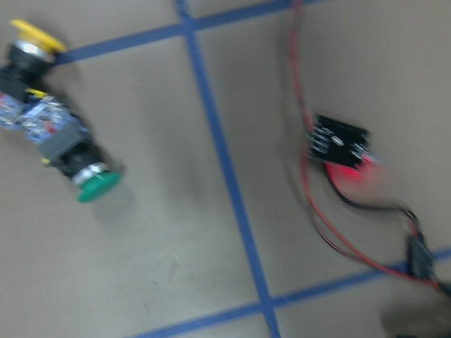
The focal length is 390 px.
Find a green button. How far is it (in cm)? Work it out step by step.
Position in the image: (103, 182)
Edge pixels: (77, 198), (116, 173)
Apparent size = sqrt((116 - 77)**2 + (198 - 173)**2) = 46 px
Actual size ~ 3.5 cm
Depth = focal length * actual size / apparent size = 390 * 3.5 / 46 = 29.7 cm
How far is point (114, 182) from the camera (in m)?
0.313
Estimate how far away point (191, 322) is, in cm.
34.6
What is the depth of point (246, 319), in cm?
35.0
